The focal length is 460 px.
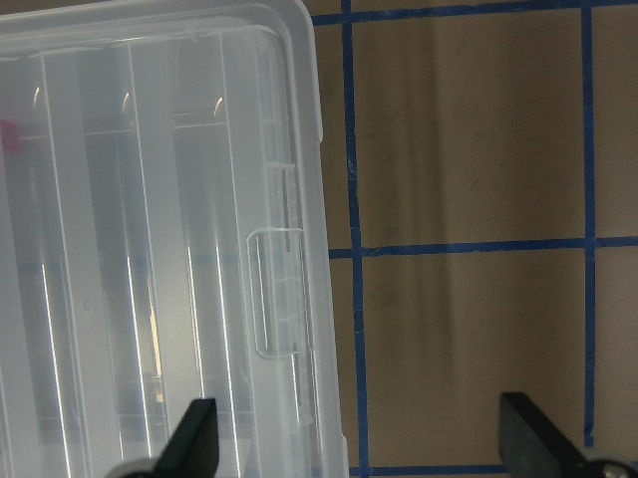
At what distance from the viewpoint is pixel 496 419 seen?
495mm

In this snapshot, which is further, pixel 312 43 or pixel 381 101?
pixel 381 101

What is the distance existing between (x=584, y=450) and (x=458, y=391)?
0.489 ft

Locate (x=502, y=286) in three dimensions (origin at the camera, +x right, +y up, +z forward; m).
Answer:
(0.190, -0.049, 0.484)

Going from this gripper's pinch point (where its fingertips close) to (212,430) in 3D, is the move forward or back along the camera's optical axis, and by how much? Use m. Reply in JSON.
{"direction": "back", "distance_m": 0.020}

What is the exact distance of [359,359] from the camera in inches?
19.61

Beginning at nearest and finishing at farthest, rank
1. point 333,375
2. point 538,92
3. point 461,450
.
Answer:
point 333,375 < point 538,92 < point 461,450

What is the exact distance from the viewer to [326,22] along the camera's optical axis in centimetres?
47.2

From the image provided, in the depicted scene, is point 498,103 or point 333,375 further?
point 498,103

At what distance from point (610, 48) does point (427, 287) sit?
300 millimetres

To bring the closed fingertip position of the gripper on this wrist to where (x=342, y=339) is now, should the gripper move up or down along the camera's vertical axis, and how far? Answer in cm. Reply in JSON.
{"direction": "down", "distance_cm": 5.0}

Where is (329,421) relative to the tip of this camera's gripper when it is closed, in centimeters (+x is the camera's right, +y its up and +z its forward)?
(-0.6, -7.6, 17.8)

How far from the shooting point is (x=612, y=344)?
1.581ft

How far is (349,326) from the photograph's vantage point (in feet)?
1.626

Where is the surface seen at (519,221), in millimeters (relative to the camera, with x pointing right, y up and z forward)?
(205, 18, 478)

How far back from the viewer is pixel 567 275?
47.9 cm

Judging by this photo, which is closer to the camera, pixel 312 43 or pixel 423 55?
pixel 312 43

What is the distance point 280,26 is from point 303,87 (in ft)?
0.138

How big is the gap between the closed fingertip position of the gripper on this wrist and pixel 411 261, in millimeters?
339

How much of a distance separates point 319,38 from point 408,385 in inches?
14.79

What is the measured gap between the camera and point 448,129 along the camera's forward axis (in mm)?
474

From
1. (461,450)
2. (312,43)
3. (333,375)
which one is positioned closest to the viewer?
(312,43)

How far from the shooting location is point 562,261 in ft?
1.569

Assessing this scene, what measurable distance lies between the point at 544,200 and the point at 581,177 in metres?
0.043

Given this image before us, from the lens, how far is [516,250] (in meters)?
0.480

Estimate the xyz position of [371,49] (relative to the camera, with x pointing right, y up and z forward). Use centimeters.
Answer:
(5.1, 19.3, 47.1)

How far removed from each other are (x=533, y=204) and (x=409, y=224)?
5.04 inches
